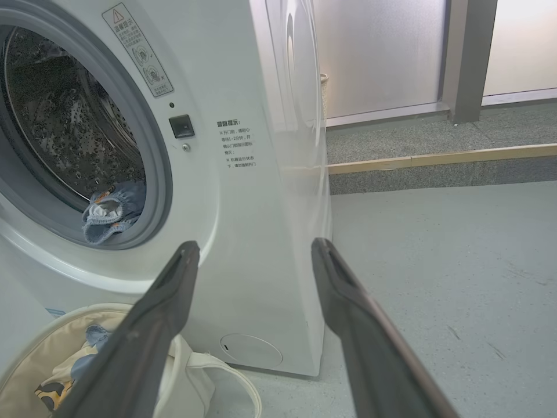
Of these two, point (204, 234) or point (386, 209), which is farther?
point (386, 209)

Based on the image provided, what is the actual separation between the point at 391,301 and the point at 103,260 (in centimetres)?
59.5

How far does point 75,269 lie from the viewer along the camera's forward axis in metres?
0.489

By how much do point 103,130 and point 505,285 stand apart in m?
0.876

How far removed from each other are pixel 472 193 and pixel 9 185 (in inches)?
46.01

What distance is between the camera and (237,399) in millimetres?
519

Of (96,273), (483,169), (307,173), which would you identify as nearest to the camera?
(307,173)

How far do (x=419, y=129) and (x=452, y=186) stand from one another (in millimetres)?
269

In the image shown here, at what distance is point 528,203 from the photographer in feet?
2.777

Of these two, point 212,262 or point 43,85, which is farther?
point 43,85

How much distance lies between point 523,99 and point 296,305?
4.009ft

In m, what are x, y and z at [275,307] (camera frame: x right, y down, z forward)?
(-0.005, 0.140, 0.406)

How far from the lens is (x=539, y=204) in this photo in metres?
0.838

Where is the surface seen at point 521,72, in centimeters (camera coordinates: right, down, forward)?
(91.1, -51.0, 109.1)

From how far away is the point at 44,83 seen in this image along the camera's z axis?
46.3 cm

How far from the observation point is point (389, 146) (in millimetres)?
1042

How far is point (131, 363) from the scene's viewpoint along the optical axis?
5.9 centimetres

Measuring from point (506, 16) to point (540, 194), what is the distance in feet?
2.101

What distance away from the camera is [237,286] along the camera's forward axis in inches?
15.60

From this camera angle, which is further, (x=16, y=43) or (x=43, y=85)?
(x=43, y=85)

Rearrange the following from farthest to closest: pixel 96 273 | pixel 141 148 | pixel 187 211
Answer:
1. pixel 96 273
2. pixel 187 211
3. pixel 141 148

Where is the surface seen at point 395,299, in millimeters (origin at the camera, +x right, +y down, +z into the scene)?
(261, 203, 658)

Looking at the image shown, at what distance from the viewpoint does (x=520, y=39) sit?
103.2 centimetres
